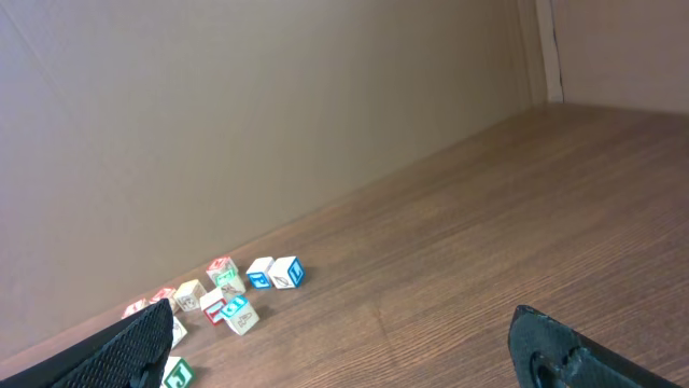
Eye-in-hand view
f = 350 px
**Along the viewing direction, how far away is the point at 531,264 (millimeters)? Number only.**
340

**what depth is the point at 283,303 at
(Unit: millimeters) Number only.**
439

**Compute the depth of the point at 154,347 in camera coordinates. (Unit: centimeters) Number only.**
8.6

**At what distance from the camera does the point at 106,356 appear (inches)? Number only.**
2.7

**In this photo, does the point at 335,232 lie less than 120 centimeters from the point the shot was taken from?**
yes

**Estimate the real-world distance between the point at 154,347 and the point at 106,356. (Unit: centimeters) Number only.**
1.8

